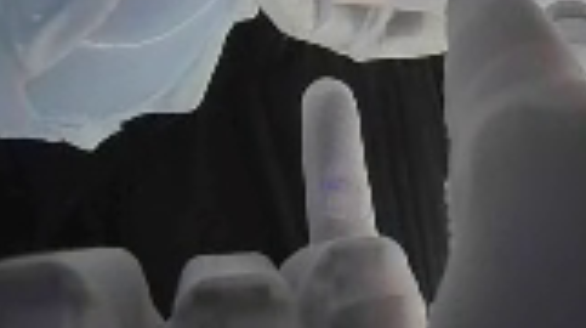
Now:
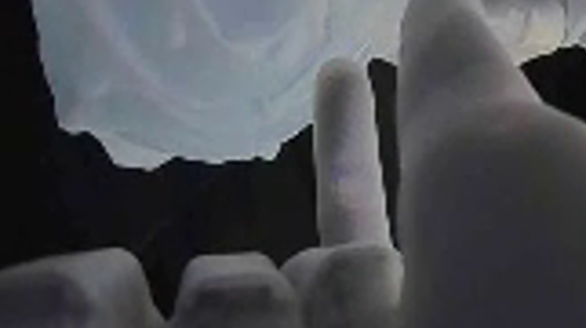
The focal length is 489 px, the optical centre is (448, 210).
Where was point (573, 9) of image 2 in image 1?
out of view
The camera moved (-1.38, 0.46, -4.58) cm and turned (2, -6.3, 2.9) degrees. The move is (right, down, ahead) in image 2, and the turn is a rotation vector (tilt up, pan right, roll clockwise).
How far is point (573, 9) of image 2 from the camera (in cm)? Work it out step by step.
Match in image 1: out of view, so can't triangulate
Depth ≈ 33.2 cm
